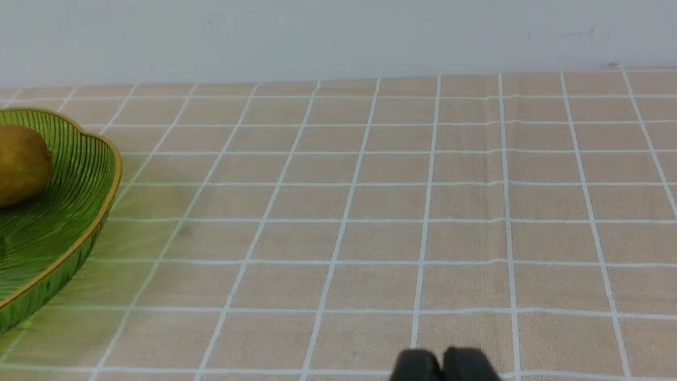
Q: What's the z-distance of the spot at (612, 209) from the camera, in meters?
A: I'd say 0.403 meters.
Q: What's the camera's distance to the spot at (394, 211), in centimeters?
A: Depth: 42.3 centimeters.
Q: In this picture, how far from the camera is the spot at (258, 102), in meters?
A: Close to 0.566 meters.
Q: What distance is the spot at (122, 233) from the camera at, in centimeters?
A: Approximately 43.3 centimeters.
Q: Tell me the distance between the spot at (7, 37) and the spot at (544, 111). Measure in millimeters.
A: They're about 421 millimeters apart.
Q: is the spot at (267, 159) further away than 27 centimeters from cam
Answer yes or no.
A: Yes.
